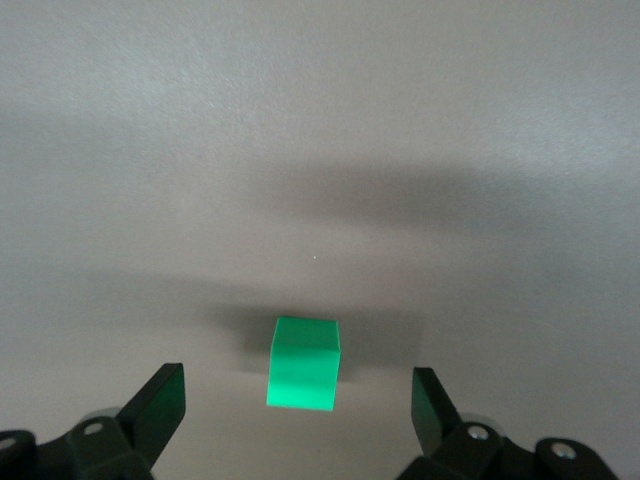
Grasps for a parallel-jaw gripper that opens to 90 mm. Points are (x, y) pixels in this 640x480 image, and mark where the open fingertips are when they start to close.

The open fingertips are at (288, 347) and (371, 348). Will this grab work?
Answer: No

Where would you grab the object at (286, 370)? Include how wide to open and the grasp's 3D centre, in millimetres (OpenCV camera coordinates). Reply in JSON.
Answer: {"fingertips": [[253, 345], [355, 355]], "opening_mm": 54, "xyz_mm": [-10, 56, 203]}

